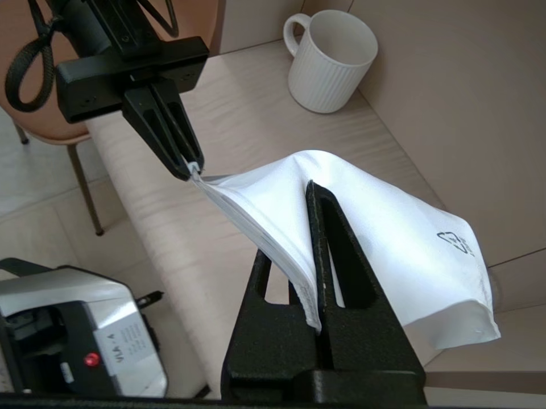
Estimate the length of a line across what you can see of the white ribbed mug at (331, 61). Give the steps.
Actual size ≈ 10.7 cm
Endpoints: (291, 65), (376, 57)
Apparent size = √((376 − 291)² + (65 − 57)²) = 85 px
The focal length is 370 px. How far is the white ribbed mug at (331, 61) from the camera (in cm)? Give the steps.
Depth = focal length × actual size ÷ apparent size = 370 × 10.7 ÷ 85 = 46.6 cm
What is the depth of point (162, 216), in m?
0.411
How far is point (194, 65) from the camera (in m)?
0.296
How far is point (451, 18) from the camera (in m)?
0.393
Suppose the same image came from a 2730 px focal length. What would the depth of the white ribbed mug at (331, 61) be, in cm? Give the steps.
Depth = focal length × actual size ÷ apparent size = 2730 × 10.7 ÷ 85 = 343.7 cm
